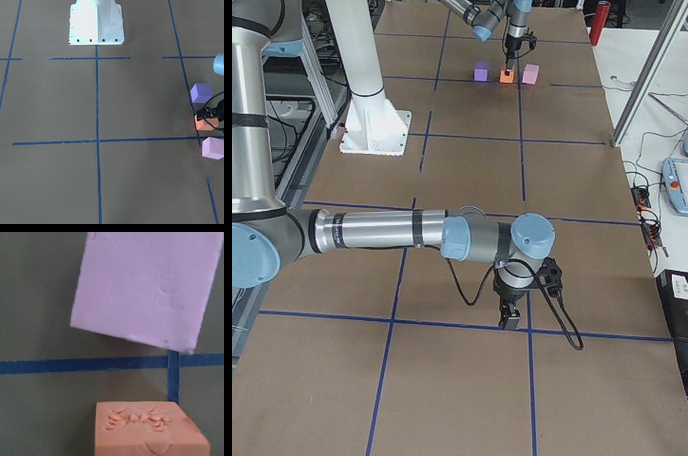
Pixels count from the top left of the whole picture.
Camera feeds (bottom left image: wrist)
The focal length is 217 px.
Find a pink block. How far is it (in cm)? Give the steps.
Pixel: (146, 287)
Edge pixels: (81, 267), (209, 293)
Apparent size = √((209 - 81)² + (293 - 267)²) = 131 px
Actual size ≈ 6.1 cm
Distance from the camera = focal length · actual size / apparent size = 217 · 6.1 / 131 = 10.1 cm
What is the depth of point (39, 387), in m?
0.16
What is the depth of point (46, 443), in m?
0.17
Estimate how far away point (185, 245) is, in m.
0.10
